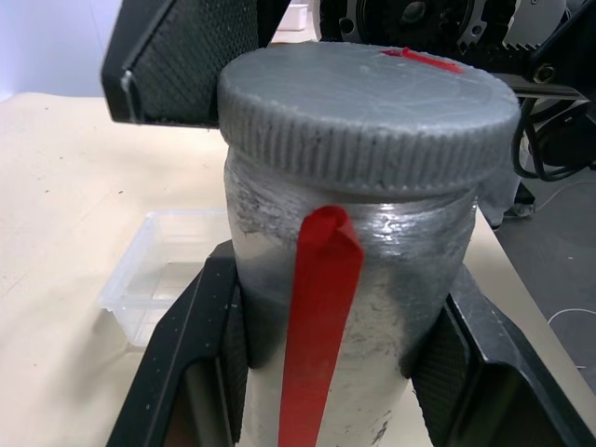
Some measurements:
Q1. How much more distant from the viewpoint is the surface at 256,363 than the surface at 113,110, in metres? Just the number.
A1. 0.029

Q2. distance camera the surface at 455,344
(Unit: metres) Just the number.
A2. 0.062

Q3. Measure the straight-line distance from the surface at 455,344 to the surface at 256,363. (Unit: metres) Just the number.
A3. 0.040

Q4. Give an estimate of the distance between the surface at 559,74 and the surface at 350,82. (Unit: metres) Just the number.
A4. 0.099

